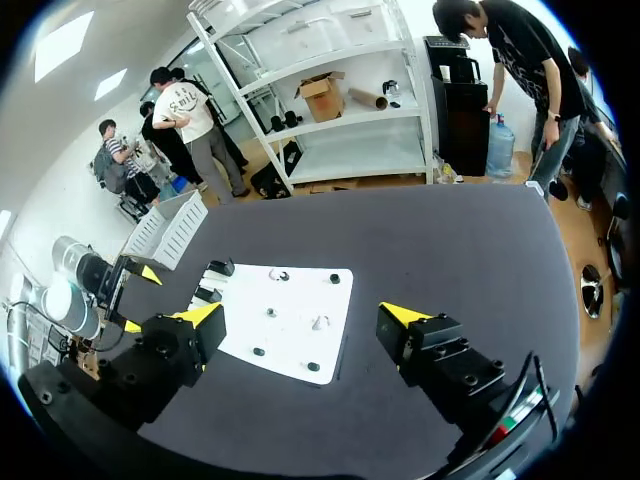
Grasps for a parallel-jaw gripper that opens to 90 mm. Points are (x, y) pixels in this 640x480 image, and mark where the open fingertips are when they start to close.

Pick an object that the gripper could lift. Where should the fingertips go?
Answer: [[259, 363], [262, 341]]

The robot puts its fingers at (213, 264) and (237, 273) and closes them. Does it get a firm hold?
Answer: Yes

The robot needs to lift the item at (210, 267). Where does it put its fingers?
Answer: [[208, 271], [241, 265]]

